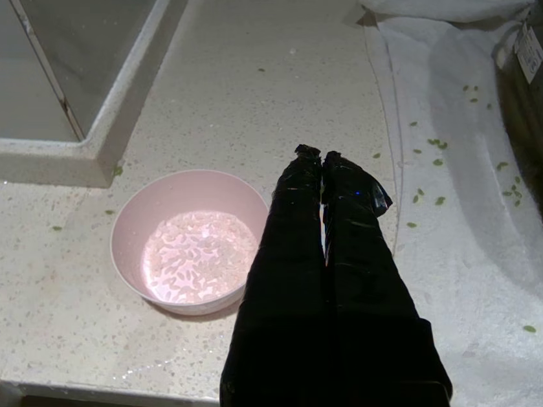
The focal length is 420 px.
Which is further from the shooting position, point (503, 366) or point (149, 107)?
point (149, 107)

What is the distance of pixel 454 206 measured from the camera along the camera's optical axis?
38.0cm

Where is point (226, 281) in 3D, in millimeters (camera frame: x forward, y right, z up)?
(339, -35, -62)

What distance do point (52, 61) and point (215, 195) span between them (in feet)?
0.530

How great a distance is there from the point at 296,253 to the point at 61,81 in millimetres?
314

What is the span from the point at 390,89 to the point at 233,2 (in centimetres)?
28.3

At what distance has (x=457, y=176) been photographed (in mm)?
402

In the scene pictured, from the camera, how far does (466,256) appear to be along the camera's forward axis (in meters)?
0.349

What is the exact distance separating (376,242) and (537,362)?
276mm

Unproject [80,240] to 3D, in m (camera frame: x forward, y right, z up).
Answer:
(0.365, -0.162, -0.032)

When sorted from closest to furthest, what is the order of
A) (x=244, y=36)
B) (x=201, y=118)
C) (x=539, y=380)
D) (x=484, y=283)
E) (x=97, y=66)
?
(x=539, y=380) < (x=484, y=283) < (x=97, y=66) < (x=201, y=118) < (x=244, y=36)

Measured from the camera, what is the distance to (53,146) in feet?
1.234

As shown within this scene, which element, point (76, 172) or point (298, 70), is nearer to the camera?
point (76, 172)

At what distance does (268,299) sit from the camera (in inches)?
3.36

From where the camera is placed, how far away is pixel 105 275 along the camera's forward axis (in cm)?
34.5

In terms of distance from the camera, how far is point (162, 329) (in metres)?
0.318

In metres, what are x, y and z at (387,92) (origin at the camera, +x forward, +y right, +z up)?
(0.483, 0.135, 0.127)

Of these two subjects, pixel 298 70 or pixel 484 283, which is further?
pixel 298 70

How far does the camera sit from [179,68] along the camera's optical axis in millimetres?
517

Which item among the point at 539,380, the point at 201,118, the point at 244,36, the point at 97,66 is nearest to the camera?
the point at 539,380

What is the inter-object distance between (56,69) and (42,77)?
0.012m

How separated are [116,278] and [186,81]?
25.9 cm

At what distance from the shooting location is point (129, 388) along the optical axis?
29.2 centimetres
